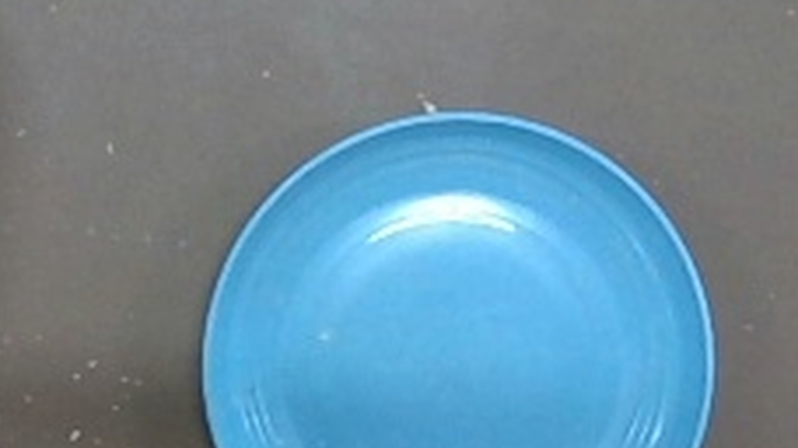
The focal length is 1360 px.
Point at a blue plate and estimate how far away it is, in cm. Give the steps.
Location: (460, 327)
Endpoints: (204, 364), (712, 364)
Span in pixels = 712 − 204 = 508 px
Actual span ≈ 19.6 cm
Depth = focal length × actual span ÷ span in pixels = 1360 × 19.6 ÷ 508 = 52.5 cm
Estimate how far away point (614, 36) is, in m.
0.539
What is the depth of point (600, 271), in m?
0.532
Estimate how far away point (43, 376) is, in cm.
54.8
